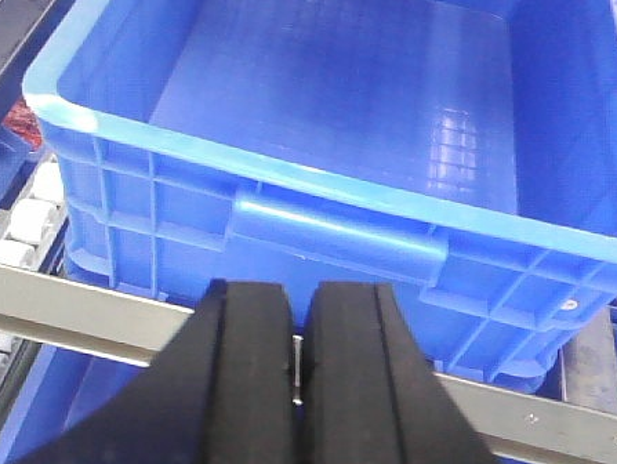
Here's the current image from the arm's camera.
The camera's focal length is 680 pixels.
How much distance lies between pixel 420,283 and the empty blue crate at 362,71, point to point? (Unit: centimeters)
Approximately 30 centimeters.
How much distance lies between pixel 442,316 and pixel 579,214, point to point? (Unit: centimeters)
Approximately 11 centimeters.
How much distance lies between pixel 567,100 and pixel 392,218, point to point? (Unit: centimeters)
Approximately 23 centimeters.
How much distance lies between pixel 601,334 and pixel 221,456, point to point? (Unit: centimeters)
Approximately 43 centimeters.
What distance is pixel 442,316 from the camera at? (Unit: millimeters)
Roughly 377 millimeters from the viewpoint.
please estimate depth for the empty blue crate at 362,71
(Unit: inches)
The depth is 23 inches.
